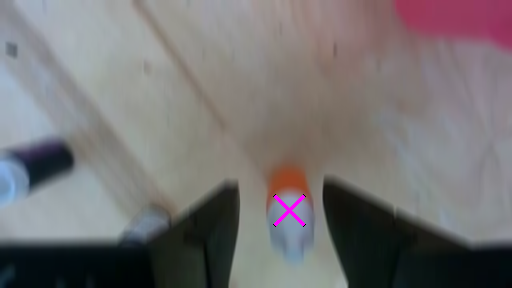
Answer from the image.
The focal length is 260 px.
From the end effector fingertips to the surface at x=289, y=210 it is 1.9 centimetres.
